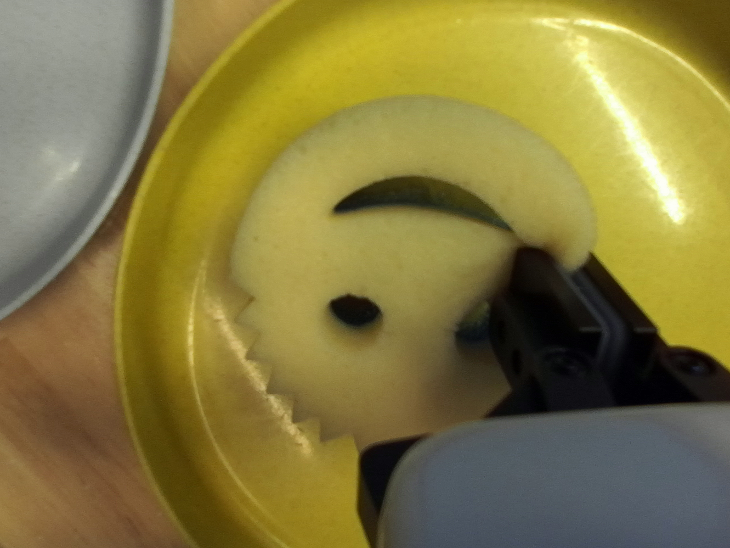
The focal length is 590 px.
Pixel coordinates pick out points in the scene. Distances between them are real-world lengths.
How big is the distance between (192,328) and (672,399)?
14.2 centimetres

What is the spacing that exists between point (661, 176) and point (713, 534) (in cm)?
16.5

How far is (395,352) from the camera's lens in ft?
0.531

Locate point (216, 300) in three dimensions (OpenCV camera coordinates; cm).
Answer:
(-5.1, 0.9, 19.4)

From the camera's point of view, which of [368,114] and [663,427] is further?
[368,114]

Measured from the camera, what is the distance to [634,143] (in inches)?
7.96

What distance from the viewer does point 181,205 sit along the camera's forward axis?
7.13 inches

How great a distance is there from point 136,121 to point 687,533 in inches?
6.22

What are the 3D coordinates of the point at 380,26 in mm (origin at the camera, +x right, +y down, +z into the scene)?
(4, -76, 183)

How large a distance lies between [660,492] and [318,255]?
98 millimetres

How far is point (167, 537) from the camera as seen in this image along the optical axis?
213 mm

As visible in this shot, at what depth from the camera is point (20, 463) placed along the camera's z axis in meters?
0.199

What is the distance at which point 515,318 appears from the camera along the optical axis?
0.451 ft

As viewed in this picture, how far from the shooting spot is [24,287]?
16.6 centimetres

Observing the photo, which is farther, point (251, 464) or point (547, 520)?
point (251, 464)

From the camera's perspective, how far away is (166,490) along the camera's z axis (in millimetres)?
184

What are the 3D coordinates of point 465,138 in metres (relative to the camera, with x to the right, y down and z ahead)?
(0.023, -0.031, 0.138)

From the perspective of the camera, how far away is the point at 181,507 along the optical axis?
18.7 cm

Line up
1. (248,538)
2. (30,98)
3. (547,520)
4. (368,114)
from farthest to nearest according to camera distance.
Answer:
(248,538) > (30,98) > (368,114) > (547,520)

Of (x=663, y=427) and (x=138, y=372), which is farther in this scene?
(x=138, y=372)

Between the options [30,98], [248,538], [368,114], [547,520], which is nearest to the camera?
[547,520]

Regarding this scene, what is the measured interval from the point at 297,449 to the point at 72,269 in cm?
10.1

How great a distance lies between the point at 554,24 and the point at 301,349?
0.421 feet
